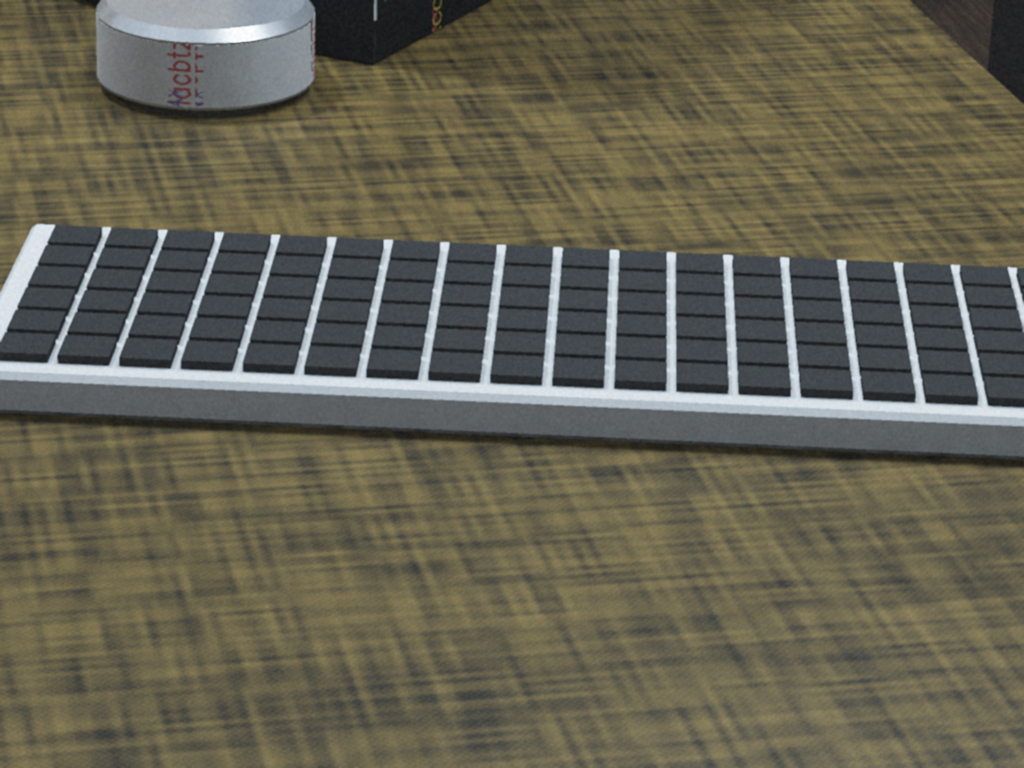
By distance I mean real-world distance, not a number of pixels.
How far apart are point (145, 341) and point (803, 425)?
20.5 centimetres

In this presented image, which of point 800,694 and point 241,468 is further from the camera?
point 241,468

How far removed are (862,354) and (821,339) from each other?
1.6cm

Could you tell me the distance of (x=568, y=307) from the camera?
1095mm

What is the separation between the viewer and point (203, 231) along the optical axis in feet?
3.763

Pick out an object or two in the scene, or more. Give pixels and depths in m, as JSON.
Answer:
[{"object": "can", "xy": [205, 54], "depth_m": 1.293}]

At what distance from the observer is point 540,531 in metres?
0.981

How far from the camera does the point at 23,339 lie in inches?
41.58

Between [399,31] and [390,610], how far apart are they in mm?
497

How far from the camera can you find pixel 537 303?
109.7 centimetres

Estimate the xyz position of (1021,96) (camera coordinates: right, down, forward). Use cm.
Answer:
(29.8, -16.8, 199.6)

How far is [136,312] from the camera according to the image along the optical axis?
1087 mm

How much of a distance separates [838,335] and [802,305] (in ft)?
0.087

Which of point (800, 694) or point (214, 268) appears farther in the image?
point (214, 268)

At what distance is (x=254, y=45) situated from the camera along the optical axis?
4.257 feet

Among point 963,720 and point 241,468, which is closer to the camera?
point 963,720

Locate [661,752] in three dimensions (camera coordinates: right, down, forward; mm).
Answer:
(38, 93, 865)

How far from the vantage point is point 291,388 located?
103.8cm
